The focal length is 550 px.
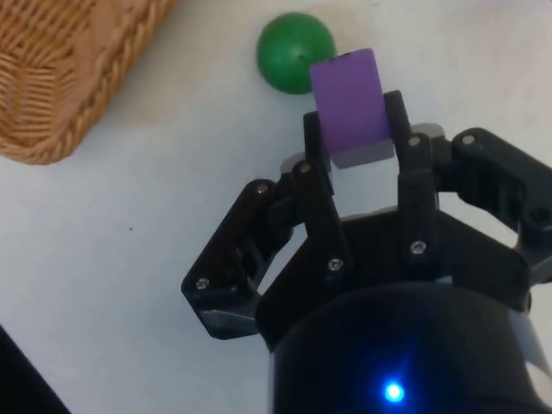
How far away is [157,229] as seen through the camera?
16.74 inches

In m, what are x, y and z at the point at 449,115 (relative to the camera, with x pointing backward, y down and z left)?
(-0.339, -0.055, -0.105)

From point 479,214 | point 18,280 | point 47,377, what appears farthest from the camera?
point 47,377

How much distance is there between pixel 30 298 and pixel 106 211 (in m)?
0.14

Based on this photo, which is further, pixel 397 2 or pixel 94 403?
pixel 94 403

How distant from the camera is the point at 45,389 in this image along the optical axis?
56.4cm

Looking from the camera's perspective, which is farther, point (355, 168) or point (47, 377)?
point (47, 377)

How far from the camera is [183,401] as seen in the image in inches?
21.53

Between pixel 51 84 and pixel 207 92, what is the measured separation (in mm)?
96

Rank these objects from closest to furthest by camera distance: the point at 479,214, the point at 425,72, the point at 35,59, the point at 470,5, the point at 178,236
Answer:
the point at 470,5
the point at 425,72
the point at 35,59
the point at 479,214
the point at 178,236

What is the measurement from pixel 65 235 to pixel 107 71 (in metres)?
0.20

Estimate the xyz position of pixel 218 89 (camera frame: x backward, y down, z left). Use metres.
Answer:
(-0.352, -0.074, 0.036)

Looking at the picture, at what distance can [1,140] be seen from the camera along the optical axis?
327mm

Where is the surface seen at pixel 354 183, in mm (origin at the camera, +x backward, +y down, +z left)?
(-376, -16, -53)

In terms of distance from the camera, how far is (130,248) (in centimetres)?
44.1

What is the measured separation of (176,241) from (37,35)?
0.561ft

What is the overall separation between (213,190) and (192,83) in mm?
80

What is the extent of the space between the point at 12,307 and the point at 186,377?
0.17m

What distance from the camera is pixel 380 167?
36.6 centimetres

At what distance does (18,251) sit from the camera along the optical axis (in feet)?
1.51

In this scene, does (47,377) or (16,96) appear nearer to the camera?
(16,96)

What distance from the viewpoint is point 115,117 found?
0.37 m

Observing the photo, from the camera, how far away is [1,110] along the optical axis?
340 mm
